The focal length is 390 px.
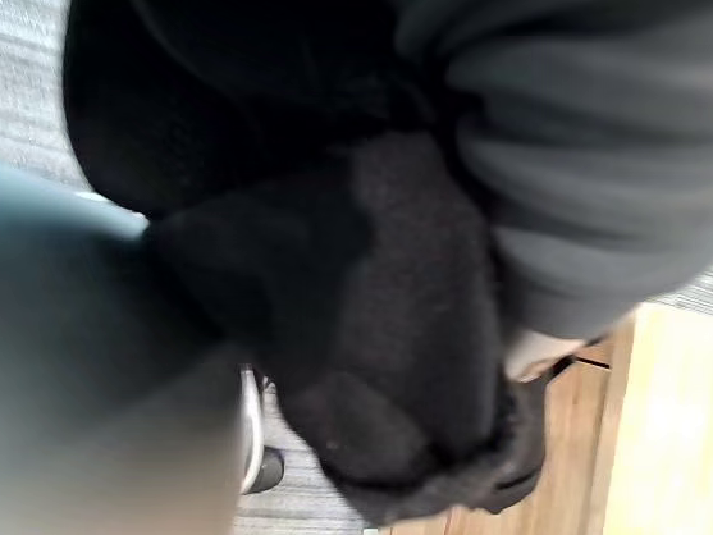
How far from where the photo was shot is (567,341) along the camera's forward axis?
3.03 inches

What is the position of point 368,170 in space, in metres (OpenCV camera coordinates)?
(0.002, -0.016, 0.066)

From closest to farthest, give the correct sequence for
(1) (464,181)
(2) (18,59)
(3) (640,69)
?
(3) (640,69) < (1) (464,181) < (2) (18,59)

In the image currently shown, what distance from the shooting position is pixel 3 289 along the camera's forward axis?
0.072 metres

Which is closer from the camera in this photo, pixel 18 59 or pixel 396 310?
pixel 396 310

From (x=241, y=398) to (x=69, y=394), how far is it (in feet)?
0.121

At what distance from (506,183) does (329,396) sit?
5.0cm

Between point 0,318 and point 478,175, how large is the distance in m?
0.085

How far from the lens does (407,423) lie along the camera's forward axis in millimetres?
74

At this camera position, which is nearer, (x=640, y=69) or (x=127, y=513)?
(x=640, y=69)

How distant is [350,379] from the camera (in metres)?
0.074

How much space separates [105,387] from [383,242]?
0.058m

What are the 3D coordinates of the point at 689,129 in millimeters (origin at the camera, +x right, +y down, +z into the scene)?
(42, -17, 47)

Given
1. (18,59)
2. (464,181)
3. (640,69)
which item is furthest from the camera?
(18,59)

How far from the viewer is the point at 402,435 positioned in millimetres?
74

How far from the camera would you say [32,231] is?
7.9cm

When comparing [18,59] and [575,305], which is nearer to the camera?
[575,305]

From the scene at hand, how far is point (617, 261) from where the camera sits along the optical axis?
0.201ft

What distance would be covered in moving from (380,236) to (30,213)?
0.233 feet

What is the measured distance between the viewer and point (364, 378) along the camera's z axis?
7.3 centimetres

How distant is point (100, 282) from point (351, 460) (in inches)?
2.45

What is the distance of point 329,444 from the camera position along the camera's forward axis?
78mm

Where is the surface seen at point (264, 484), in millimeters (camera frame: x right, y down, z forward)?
(-145, 343, 618)
